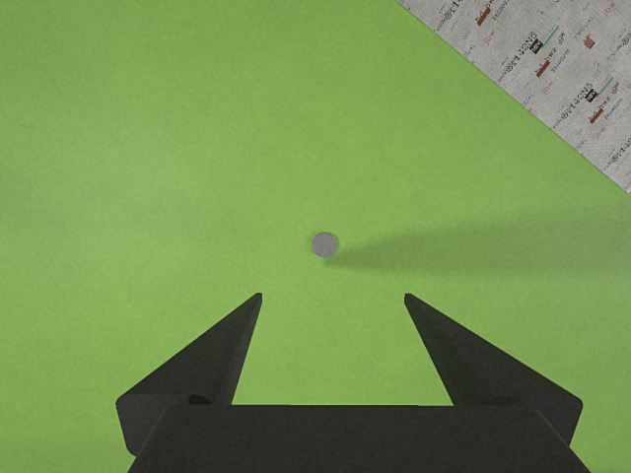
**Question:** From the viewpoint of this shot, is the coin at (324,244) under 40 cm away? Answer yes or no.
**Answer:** yes

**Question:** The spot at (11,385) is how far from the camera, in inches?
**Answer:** 9.6 in.

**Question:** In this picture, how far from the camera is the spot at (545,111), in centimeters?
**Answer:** Somewhere near 85.3 cm.

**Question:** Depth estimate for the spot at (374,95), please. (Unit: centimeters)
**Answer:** 18.6 cm, roughly.

